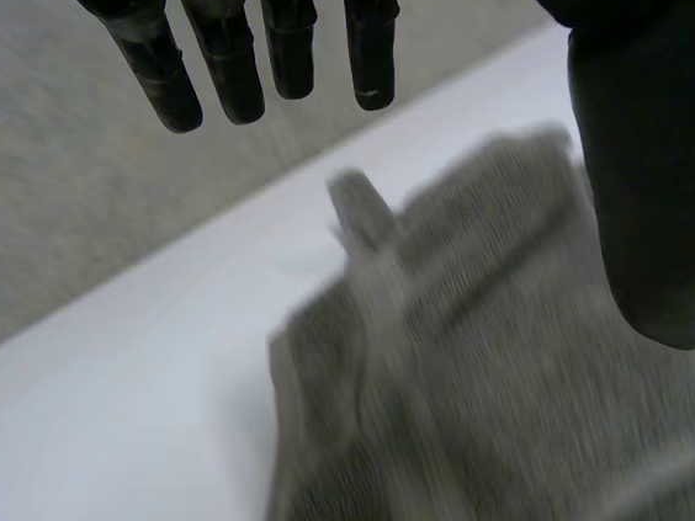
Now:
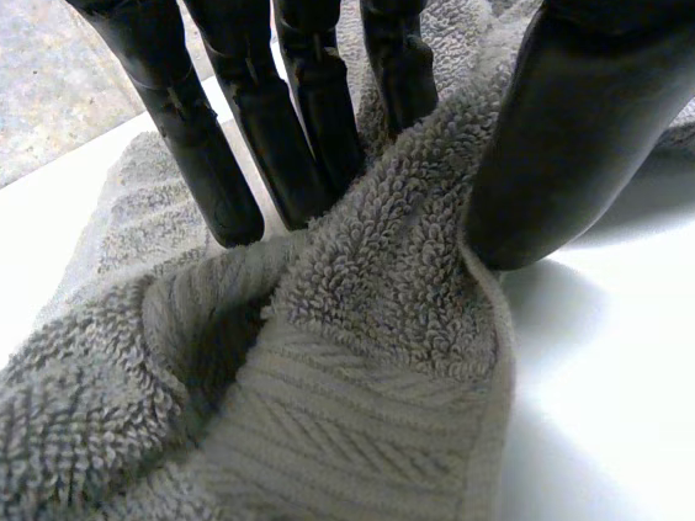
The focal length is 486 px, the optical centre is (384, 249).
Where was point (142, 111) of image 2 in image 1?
[289, 170]
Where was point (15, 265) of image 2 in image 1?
[210, 321]
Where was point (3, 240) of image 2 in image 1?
[194, 293]
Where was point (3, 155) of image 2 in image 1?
[183, 210]
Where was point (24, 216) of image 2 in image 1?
[206, 270]
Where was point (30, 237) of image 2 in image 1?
[216, 294]
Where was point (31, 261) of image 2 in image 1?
[222, 320]
